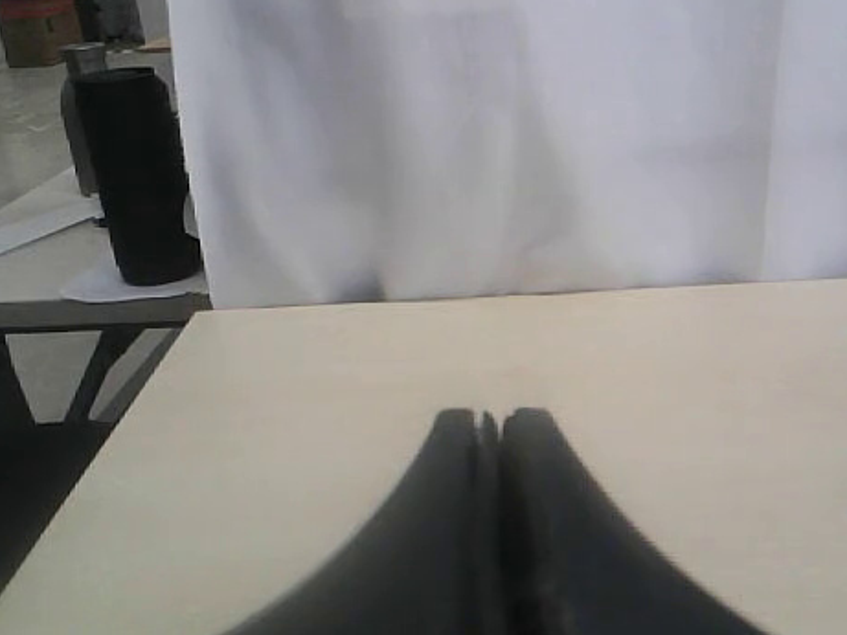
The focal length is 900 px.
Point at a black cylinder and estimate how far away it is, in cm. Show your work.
Location: (124, 103)
Edges: (115, 70), (168, 282)
Size in the image = sqrt((168 - 115)^2 + (282 - 70)^2) = 219 px
Actual size: about 17.8 cm
Distance from the camera = focal length * actual size / size in the image = 900 * 17.8 / 219 = 73.2 cm
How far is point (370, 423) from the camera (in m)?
0.54
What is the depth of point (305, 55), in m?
0.60
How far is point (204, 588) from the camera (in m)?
0.42
